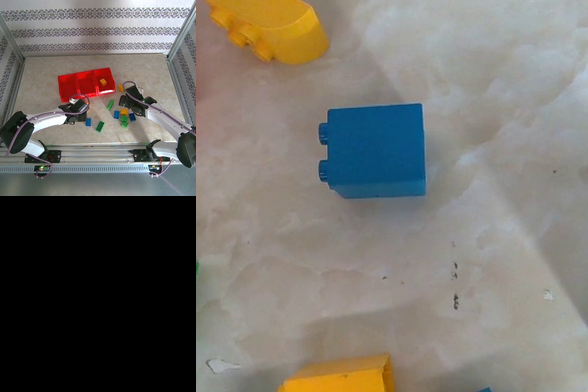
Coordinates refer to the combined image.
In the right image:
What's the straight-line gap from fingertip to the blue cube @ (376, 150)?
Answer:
0.099 m
